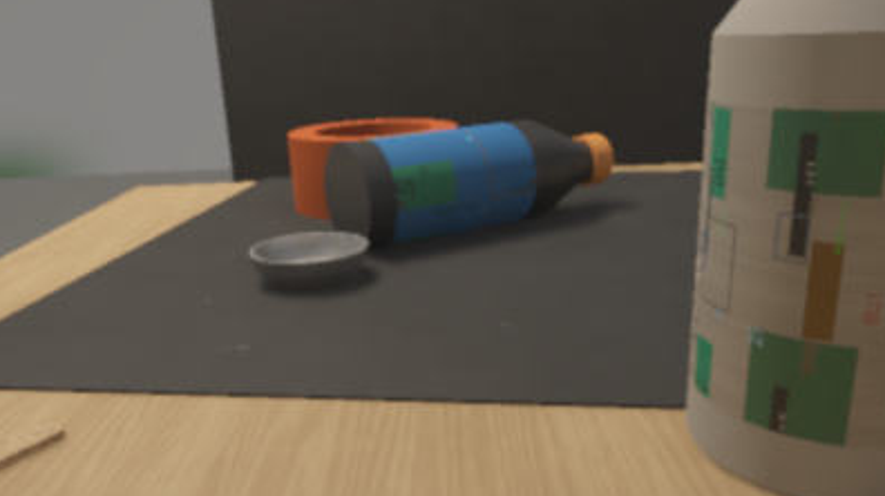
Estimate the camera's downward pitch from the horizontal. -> 15°.
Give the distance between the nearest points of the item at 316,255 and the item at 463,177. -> 0.8 cm.
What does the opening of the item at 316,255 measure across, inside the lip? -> 5.1 cm.
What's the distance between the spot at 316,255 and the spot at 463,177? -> 8.5 cm.
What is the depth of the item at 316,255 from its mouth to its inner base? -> 1.1 cm.
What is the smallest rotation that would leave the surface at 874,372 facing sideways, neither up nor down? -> 0°.
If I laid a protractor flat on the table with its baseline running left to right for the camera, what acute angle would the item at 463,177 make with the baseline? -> 31°.
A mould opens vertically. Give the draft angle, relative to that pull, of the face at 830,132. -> 0°.
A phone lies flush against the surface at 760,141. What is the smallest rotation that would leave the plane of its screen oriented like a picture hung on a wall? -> 0°.
